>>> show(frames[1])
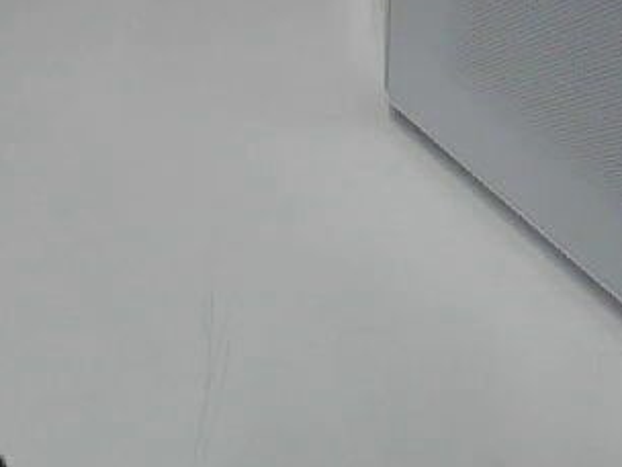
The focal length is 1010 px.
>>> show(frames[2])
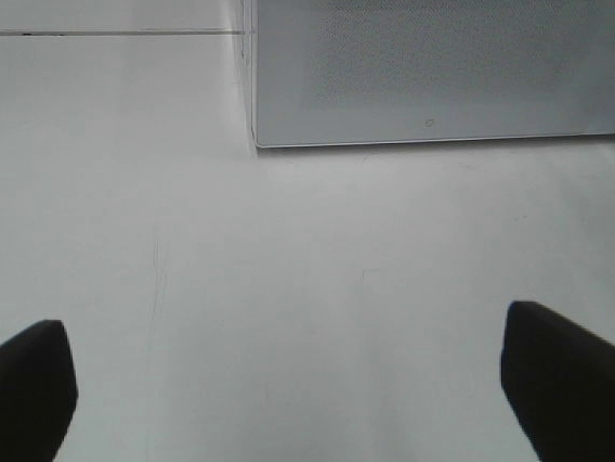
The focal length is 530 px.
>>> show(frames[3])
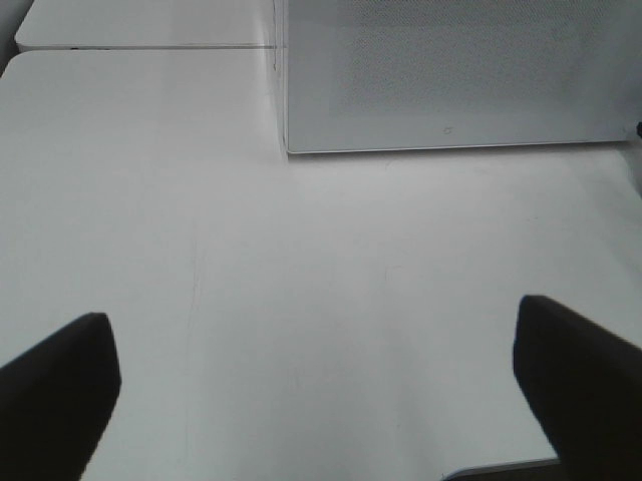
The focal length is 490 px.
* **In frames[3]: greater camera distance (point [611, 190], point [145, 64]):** point [145, 64]
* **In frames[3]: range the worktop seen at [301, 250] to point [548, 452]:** 248 mm
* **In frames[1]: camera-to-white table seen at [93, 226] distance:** 506 mm
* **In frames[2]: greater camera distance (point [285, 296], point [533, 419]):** point [285, 296]
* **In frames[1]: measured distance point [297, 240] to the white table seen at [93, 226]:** 99 mm
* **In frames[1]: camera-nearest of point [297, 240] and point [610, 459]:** point [610, 459]
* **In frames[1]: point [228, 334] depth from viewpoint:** 455 mm
